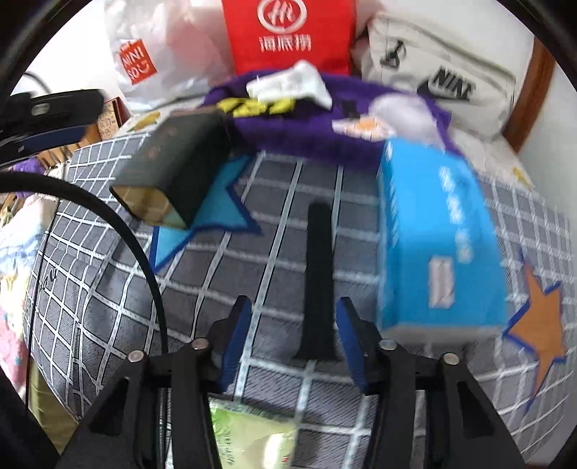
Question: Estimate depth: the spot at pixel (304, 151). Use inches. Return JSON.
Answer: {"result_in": 8.5}

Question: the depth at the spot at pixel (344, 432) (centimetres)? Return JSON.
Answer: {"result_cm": 10.8}

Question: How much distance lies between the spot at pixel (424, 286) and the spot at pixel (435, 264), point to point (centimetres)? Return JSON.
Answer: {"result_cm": 1.5}

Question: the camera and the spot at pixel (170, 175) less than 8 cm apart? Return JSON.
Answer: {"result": false}

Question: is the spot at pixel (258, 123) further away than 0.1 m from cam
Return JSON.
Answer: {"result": true}

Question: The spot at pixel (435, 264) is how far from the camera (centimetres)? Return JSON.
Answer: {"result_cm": 10.2}

